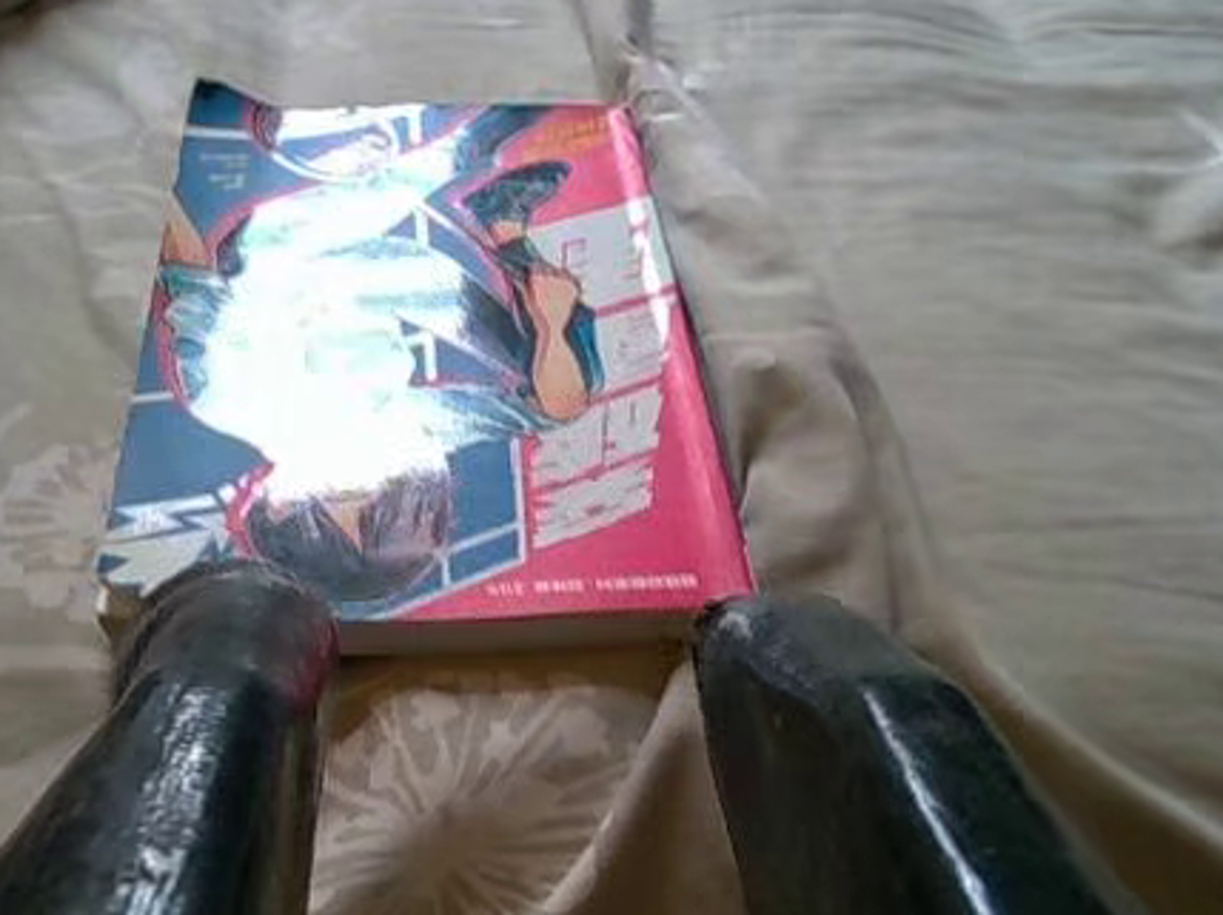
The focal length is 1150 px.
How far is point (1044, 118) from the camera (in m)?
0.373
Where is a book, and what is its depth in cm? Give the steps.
Location: (406, 360)
Edges: (142, 346), (703, 372)
Size in the image = √((703 - 142)² + (372 - 346)²) = 562 px
Actual size ≈ 13.0 cm
Depth = focal length × actual size / size in the image = 1150 × 13.0 / 562 = 26.6 cm
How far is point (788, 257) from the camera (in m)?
0.298
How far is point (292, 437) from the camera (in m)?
0.248
